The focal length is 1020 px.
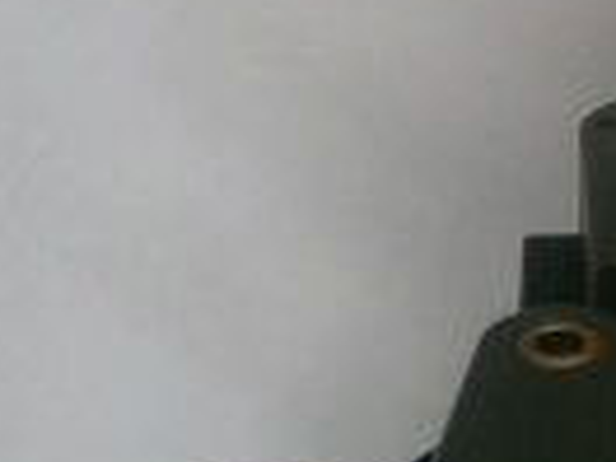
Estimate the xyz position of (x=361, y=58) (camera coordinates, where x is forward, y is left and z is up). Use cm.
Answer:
(14.3, -0.8, 2.4)

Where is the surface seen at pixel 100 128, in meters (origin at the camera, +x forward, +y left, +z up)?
(0.144, 0.026, 0.014)

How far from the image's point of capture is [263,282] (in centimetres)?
12.9

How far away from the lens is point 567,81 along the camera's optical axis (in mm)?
136

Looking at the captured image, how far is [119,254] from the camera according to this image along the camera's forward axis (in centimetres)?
13.4

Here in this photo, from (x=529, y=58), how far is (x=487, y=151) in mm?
17

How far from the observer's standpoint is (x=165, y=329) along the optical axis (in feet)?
0.42

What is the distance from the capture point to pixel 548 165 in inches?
5.13

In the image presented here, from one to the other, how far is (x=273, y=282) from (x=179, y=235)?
0.01 meters

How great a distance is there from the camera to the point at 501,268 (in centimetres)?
12.4

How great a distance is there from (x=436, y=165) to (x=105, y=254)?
41 mm

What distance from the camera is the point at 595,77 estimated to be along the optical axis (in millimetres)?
136

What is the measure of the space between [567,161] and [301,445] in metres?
0.05

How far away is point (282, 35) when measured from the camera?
0.15 m

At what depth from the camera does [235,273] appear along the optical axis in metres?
0.13

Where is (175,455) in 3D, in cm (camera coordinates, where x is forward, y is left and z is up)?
(12.1, 1.3, -2.4)
